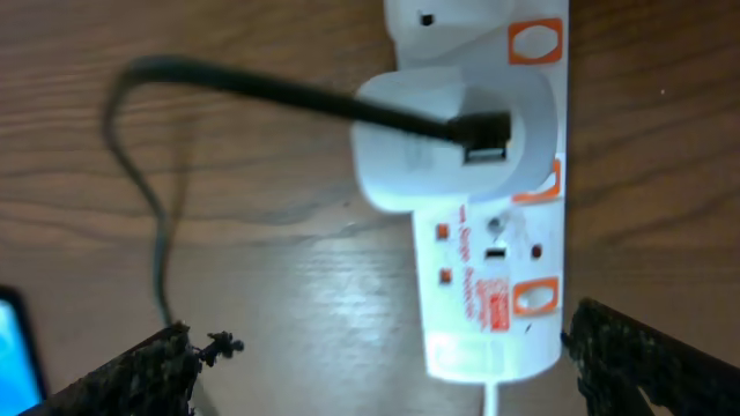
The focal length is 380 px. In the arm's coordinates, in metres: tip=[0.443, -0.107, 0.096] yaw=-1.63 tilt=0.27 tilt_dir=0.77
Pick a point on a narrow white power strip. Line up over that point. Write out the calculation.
Narrow white power strip: at (481, 47)
Going straight down, the gripper lands at: (408, 222)
Offset right in the image ≈ 0.028 m
Offset up in the image ≈ 0.081 m
Image right, in the arm's axes = (cos(yaw), sin(yaw)) = (cos(-1.63), sin(-1.63)) = (-0.059, -0.998)
Image up, in the arm's axes = (-sin(yaw), cos(yaw)) = (0.998, -0.059)
Move = offset right * image right + offset up * image up = 0.028 * (-0.059, -0.998) + 0.081 * (0.998, -0.059) = (0.079, -0.033) m
New position = tip + move = (0.443, -0.107) + (0.079, -0.033) = (0.522, -0.140) m
Length of the move = sqrt(0.079^2 + (-0.033)^2) = 0.086 m
Lined up before the move (within 0.02 m)? 0.086 >= 0.02, so no
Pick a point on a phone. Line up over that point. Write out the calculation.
Phone: at (21, 380)
Going straight down, the gripper lands at: (408, 222)
Offset right in the image ≈ -0.305 m
Offset up in the image ≈ -0.154 m
Image right, in the arm's axes = (cos(yaw), sin(yaw)) = (cos(-1.63), sin(-1.63)) = (-0.059, -0.998)
Image up, in the arm's axes = (-sin(yaw), cos(yaw)) = (0.998, -0.059)
Move = offset right * image right + offset up * image up = -0.305 * (-0.059, -0.998) + (-0.154) * (0.998, -0.059) = (-0.136, 0.313) m
New position = tip + move = (0.443, -0.107) + (-0.136, 0.313) = (0.307, 0.206) m
Length of the move = sqrt((-0.136)^2 + 0.313^2) = 0.341 m
Lined up before the move (within 0.02 m)? 0.341 >= 0.02, so no
